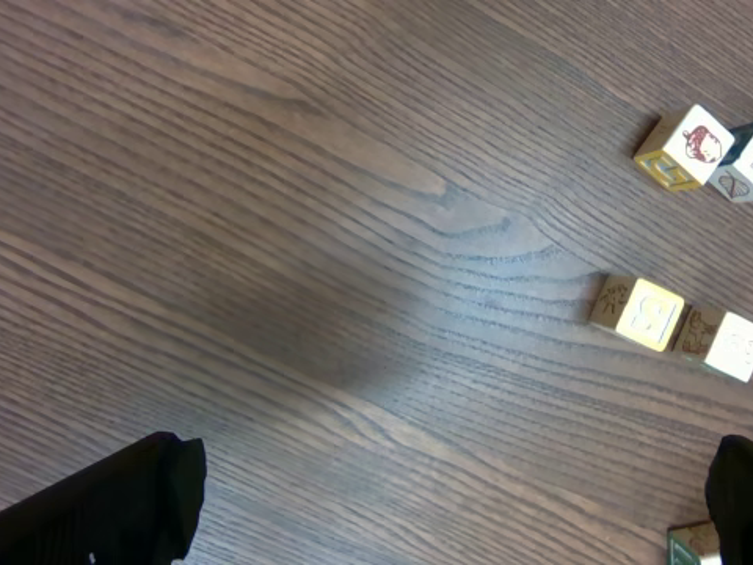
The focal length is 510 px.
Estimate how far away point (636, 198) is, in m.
0.291
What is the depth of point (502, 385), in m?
0.283
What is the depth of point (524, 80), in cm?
27.5
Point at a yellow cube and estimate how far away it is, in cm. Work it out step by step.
Pixel: (639, 311)
Edge pixels: (600, 293), (675, 326)
Span in pixels = sqrt((675 - 600)^2 + (326 - 293)^2) = 82 px
True span: about 4.1 cm
Depth = focal length * true span / span in pixels = 510 * 4.1 / 82 = 25.5 cm
